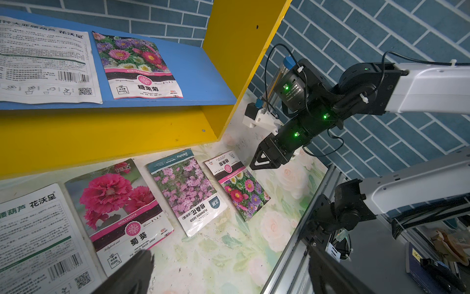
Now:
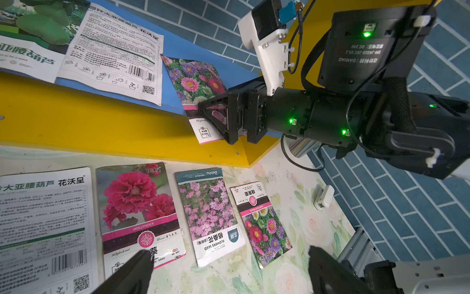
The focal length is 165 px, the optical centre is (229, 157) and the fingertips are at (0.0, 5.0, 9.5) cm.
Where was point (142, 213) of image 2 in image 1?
[123, 209]
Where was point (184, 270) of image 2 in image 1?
[176, 243]
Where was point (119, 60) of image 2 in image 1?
[45, 70]
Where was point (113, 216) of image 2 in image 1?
[96, 218]
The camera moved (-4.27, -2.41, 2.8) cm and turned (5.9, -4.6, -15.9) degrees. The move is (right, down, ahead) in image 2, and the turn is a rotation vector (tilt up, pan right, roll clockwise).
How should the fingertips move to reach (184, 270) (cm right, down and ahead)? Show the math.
Match in image 1: (176, 243)
Lens distortion: small
Without the rotation = (176, 243) rotated by (-5.9, 4.6, 15.9) degrees = (163, 246)
Shift in y = 246 - 270 = -24 px
Pixels from centre = 246 - 157 = 89 px
Depth = (focal length * move down - pixels from centre * move ahead) / shift = (165 * (-2.41) - 89 * 2.8) / (-24) = (-397.65 - 249.2) / (-24) = -646.85 / (-24) = 27.0 cm
Right of the camera: about -7.4 cm
Down from the camera: about 17.3 cm
Offset = (right, down, depth) - fingertips = (-7.4, 17.3, 27.0) - (0.0, 5.0, 9.5) = (-7.4, 12.3, 17.5) cm
Between the fingers? no
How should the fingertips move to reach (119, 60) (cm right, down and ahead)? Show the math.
Match in image 1: (45, 70)
Lens distortion: small, but non-square pixels can throw off triangulation
Depth: about 22.9 cm
Right of the camera: about -15.3 cm
Down from the camera: about -12.6 cm
Offset = (right, down, depth) - fingertips = (-15.3, -12.6, 22.9) - (0.0, 5.0, 9.5) = (-15.3, -17.6, 13.4) cm
Between the fingers? no
